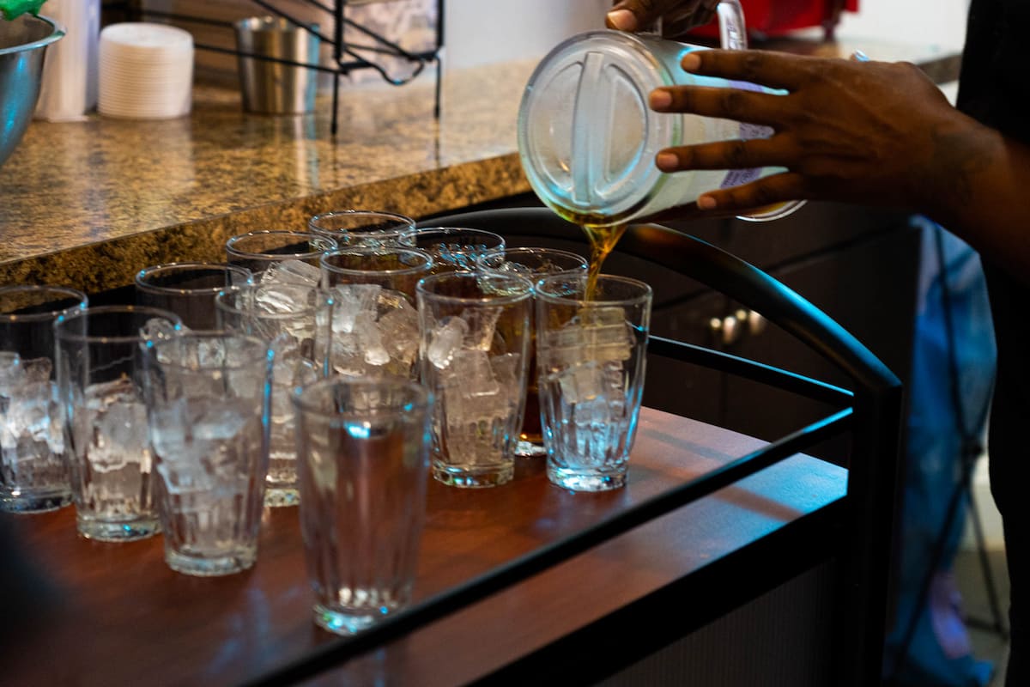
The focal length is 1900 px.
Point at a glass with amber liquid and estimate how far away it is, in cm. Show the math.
Location: (532, 272)
Opposite edges: (530, 455), (532, 247)
Apparent size = √((532 - 530)² + (455 - 247)²) = 208 px
Physical size ≈ 13.8 cm
Distance from the camera = focal length × physical size / apparent size = 1900 × 13.8 / 208 = 126.1 cm
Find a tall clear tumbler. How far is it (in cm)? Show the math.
Location: (361, 495)
Opposite edges: (357, 630), (366, 379)
Apparent size = √((366 - 357)² + (630 - 379)²) = 251 px
Physical size ≈ 13.4 cm
Distance from the camera = focal length × physical size / apparent size = 1900 × 13.4 / 251 = 101.4 cm
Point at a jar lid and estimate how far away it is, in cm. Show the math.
Location: (594, 127)
Opposite edges: (582, 221), (604, 30)
Apparent size = √((604 - 582)² + (221 - 30)²) = 192 px
Physical size ≈ 12.6 cm
Distance from the camera = focal length × physical size / apparent size = 1900 × 12.6 / 192 = 124.7 cm
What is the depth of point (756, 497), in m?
1.185
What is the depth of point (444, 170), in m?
1.817
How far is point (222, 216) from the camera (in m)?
1.581
